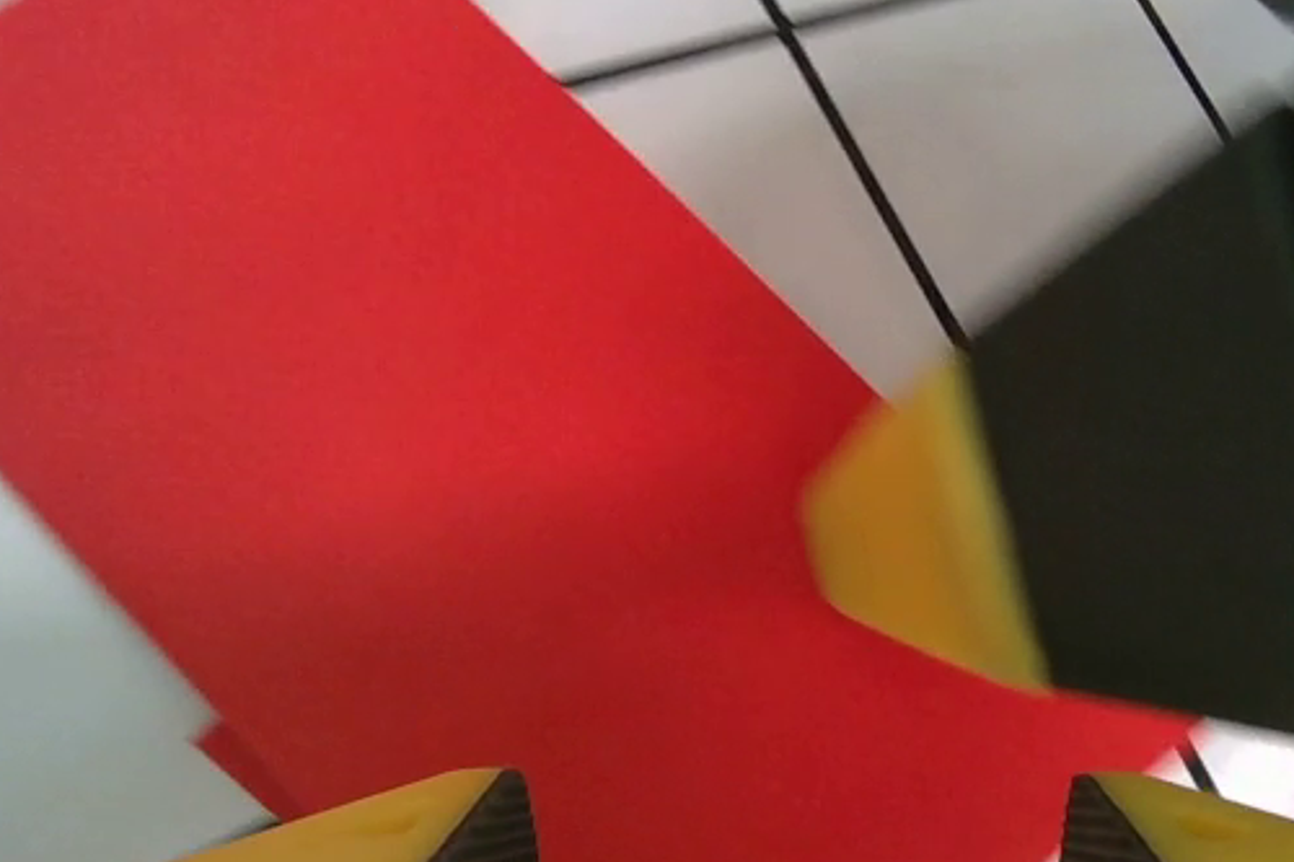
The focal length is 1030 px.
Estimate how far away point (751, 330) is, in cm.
19.1
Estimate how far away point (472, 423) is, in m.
0.17
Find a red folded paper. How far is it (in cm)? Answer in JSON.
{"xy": [480, 415], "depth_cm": 17.0}
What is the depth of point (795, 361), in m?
0.19
